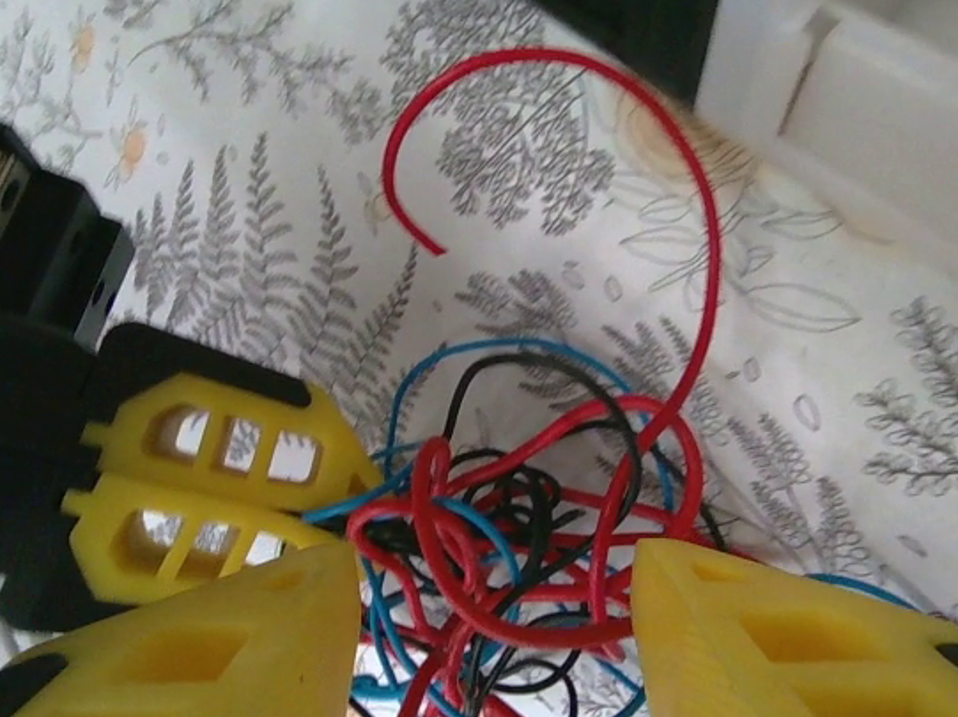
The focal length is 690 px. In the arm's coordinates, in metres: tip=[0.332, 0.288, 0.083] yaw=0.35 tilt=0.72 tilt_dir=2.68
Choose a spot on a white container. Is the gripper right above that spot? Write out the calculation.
White container: pixel (905, 48)
Going straight down, the gripper lands at: (613, 508)
Gap right in the picture ≈ 0.051 m
Gap up in the picture ≈ 0.068 m
Picture right, in the arm's axes = (cos(yaw), sin(yaw)) = (cos(0.35), sin(0.35)) = (0.939, 0.343)
Picture up, in the arm's axes = (-sin(yaw), cos(yaw)) = (-0.343, 0.939)
Move = gap right × picture right + gap up × picture up = 0.051 × (0.939, 0.343) + 0.068 × (-0.343, 0.939) = (0.025, 0.081) m
New position = tip + move = (0.332, 0.288) + (0.025, 0.081) = (0.357, 0.369) m
Length of the move = √(0.025² + 0.081²) = 0.085 m
Lined up (within 0.02 m)? 0.085 ≥ 0.02, so no
